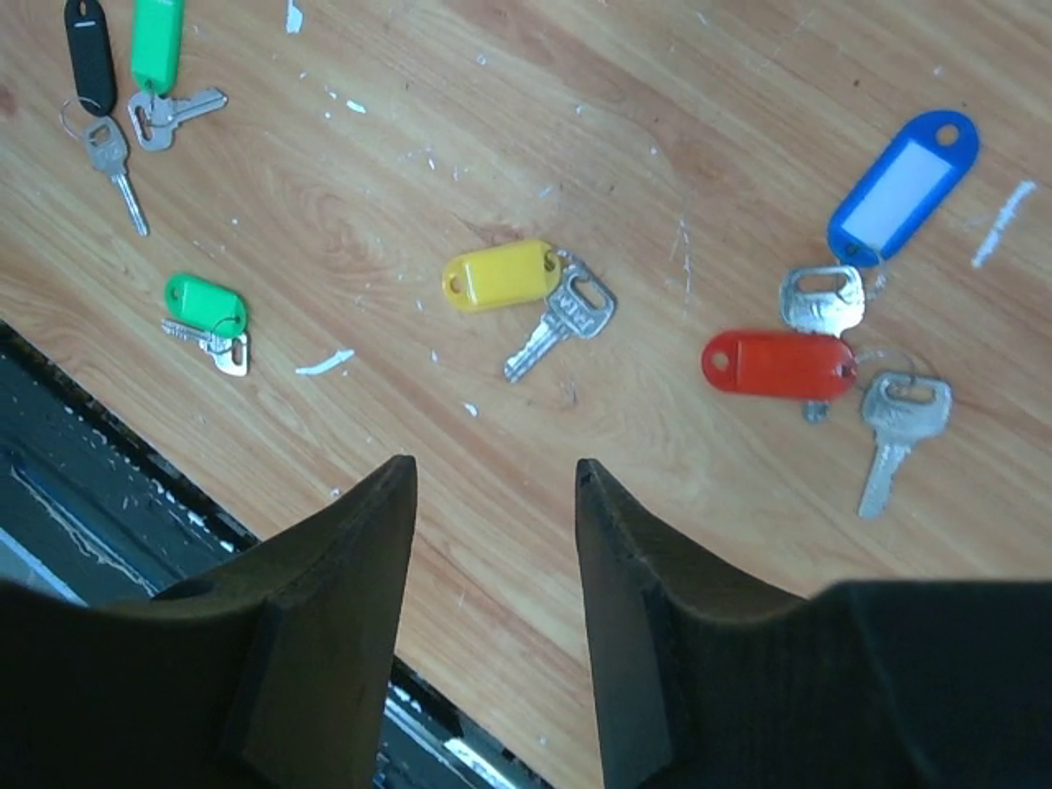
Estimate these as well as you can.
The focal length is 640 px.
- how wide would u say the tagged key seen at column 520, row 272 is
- 2.1 cm
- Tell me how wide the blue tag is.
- 2.2 cm
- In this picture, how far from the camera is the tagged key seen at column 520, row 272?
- 23.5 cm
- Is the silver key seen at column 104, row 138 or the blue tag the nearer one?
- the blue tag
